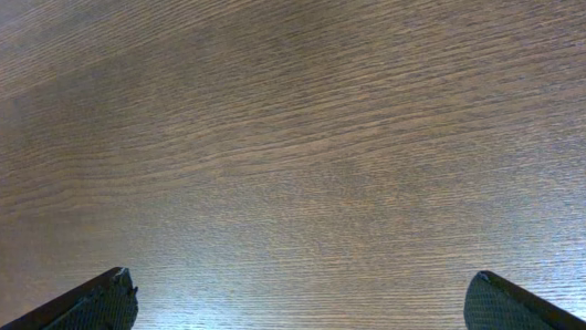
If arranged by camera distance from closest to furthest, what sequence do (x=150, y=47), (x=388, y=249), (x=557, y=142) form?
(x=557, y=142)
(x=388, y=249)
(x=150, y=47)

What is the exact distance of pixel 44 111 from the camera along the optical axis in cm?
30.7

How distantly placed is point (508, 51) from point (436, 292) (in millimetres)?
138

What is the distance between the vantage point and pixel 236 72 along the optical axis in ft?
0.77

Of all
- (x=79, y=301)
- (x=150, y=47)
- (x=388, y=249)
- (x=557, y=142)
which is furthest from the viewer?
(x=150, y=47)

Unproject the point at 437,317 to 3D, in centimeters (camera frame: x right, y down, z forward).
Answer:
(8.4, 8.9, 20.9)

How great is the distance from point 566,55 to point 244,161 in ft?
0.62

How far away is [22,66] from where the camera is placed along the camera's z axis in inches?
12.22

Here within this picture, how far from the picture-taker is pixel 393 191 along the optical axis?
0.685 ft

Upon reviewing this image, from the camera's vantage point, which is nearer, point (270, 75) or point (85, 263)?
point (270, 75)

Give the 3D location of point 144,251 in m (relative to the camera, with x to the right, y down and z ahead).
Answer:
(-0.117, 0.068, 0.285)

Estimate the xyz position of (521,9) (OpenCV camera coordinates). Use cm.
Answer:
(11.4, -7.8, 17.3)

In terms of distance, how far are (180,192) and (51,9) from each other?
0.612 ft

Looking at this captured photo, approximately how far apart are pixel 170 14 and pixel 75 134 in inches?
5.19

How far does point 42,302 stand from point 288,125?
299mm

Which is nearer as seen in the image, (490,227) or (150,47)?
(490,227)

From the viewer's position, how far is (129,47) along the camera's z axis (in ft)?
0.87

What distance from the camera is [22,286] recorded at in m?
0.35

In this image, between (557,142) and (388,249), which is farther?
(388,249)

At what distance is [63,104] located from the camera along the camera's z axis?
0.30 meters

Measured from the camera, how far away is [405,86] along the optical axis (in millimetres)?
199

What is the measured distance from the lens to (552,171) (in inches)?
7.01

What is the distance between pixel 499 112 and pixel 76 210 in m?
0.32
